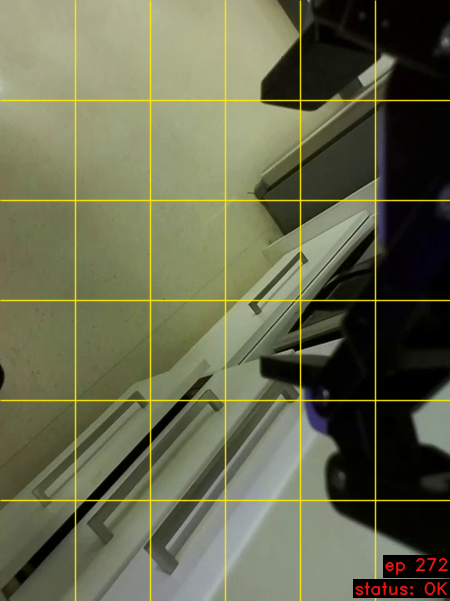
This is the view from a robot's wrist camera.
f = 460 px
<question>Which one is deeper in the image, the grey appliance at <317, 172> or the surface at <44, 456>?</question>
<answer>the grey appliance at <317, 172></answer>
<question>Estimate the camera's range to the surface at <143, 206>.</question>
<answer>4.8 feet</answer>
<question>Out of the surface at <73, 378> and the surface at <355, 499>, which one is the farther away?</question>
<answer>the surface at <73, 378></answer>
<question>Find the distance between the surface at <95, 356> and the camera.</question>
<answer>4.1 feet</answer>
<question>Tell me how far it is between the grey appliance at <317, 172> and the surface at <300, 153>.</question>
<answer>0.3 feet</answer>
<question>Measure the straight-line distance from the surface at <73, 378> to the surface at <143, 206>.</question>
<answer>1.9 feet</answer>
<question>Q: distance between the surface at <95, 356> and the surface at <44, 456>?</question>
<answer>0.9 feet</answer>
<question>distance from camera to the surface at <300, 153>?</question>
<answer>5.1 feet</answer>
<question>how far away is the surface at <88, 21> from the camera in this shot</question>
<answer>5.0 feet</answer>
